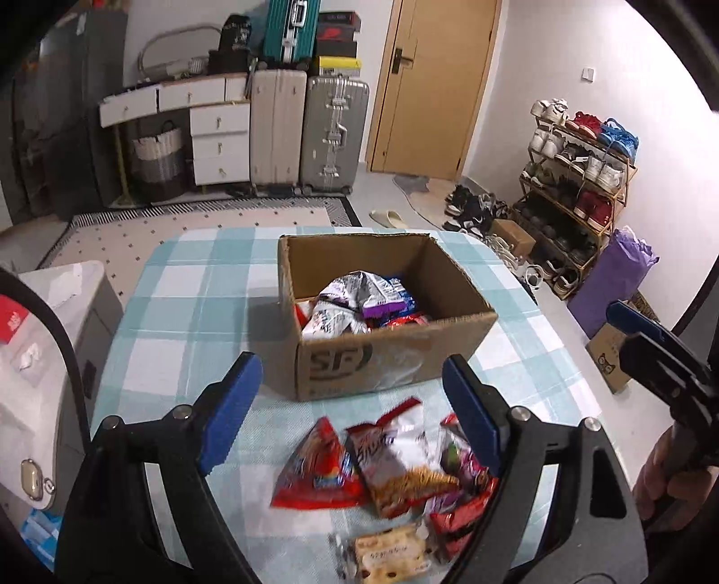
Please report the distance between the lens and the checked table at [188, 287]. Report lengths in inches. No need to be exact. 16
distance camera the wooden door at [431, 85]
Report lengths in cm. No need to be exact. 191
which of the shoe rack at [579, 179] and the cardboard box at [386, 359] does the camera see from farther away shoe rack
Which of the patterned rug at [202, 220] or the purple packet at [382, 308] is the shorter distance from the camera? purple packet
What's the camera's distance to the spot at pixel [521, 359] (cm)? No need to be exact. 40
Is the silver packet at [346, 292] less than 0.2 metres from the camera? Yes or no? no
